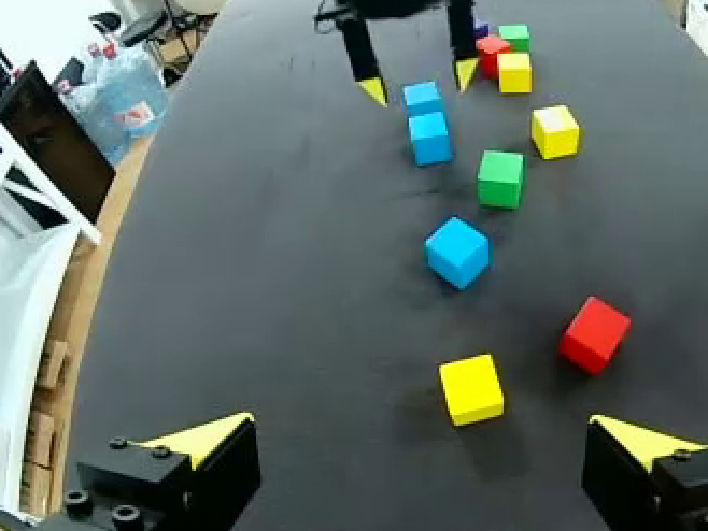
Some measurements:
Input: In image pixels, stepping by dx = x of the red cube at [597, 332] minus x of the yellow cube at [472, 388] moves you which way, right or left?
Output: right
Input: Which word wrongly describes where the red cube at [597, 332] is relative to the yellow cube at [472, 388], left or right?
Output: left
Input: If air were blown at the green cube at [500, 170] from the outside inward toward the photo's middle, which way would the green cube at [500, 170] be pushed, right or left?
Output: left
